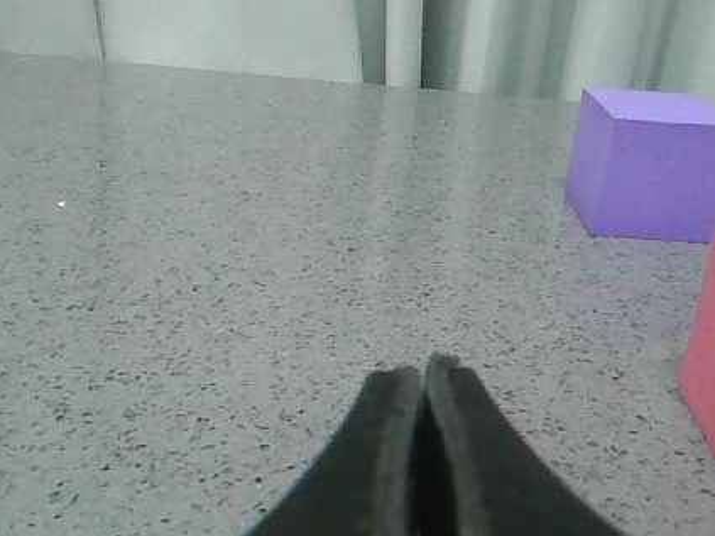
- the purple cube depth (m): 0.38
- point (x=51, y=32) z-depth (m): 0.63
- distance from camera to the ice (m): can't see any ice
